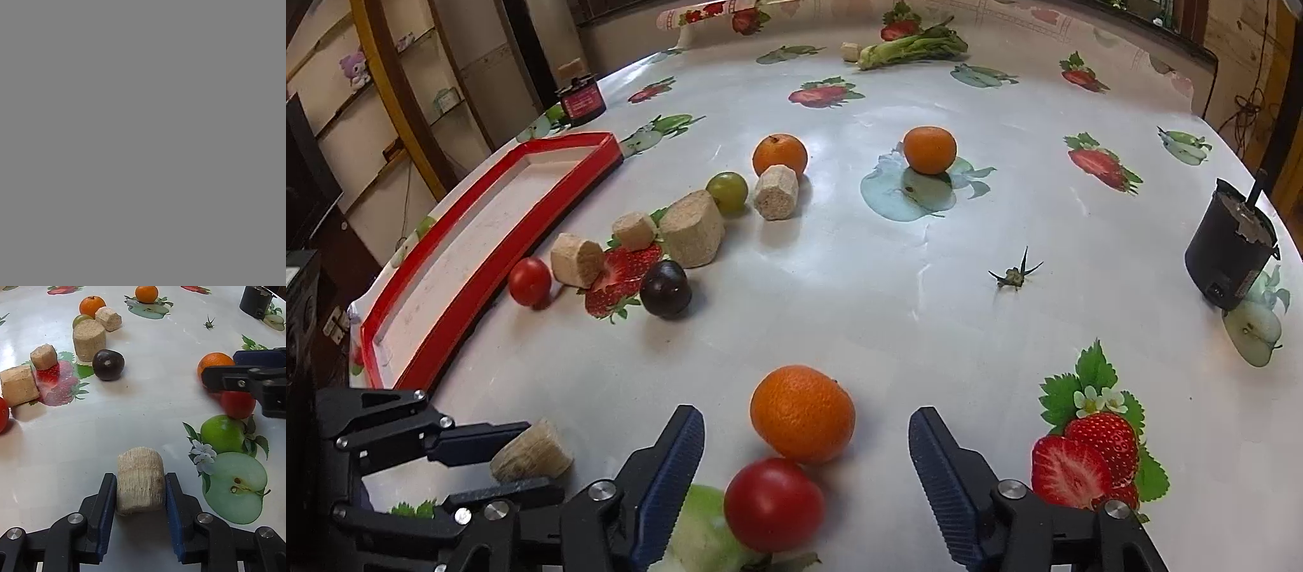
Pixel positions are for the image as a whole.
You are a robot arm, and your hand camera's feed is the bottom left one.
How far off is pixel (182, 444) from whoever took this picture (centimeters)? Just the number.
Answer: 15.2
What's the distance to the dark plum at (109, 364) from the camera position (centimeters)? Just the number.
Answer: 16.6
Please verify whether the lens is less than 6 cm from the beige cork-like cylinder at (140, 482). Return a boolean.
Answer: false
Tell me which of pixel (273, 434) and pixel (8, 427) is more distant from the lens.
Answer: pixel (273, 434)
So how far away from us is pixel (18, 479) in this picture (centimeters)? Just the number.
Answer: 12.2
